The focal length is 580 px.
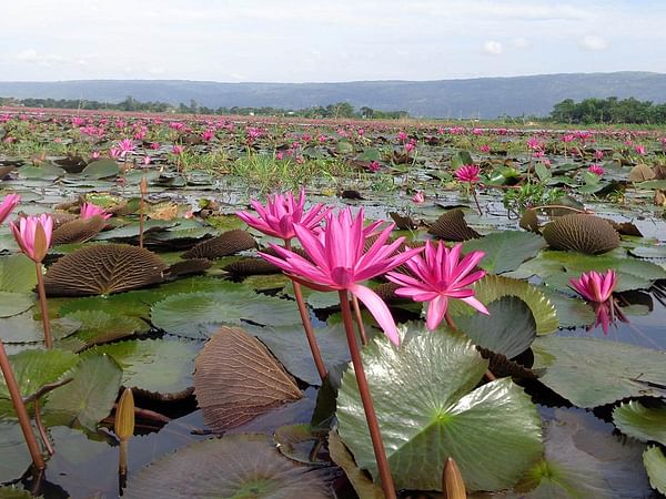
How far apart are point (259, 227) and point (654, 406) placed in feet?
2.84

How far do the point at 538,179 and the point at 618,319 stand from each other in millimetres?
3623

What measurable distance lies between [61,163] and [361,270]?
18.5ft

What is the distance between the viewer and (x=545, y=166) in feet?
18.1

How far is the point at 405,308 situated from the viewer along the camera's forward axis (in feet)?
6.08

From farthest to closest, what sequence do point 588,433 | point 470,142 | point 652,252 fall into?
point 470,142 → point 652,252 → point 588,433

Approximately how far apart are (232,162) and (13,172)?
7.37ft

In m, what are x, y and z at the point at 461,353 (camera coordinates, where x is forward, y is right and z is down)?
(0.99, 0.22, 0.17)

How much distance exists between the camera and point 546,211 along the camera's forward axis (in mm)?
4182

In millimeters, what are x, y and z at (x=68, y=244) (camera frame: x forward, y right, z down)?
(2397, -1106, -21)

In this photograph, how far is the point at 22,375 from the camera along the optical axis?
1.09 metres

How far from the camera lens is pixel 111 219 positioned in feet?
10.3

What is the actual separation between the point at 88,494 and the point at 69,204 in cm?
279

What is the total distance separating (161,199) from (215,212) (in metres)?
0.95

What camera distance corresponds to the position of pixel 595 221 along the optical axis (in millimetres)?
2547

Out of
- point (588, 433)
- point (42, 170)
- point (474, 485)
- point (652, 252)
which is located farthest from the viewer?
point (42, 170)

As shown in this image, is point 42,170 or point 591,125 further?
point 591,125

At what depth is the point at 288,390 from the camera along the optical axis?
3.97 ft

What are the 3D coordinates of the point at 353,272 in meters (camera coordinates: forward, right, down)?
(0.66, 0.02, 0.03)

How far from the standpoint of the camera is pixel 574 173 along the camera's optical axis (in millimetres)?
6636

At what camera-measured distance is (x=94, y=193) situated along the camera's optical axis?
4506mm

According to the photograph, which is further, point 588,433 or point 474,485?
point 588,433

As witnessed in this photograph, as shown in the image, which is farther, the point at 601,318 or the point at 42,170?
the point at 42,170
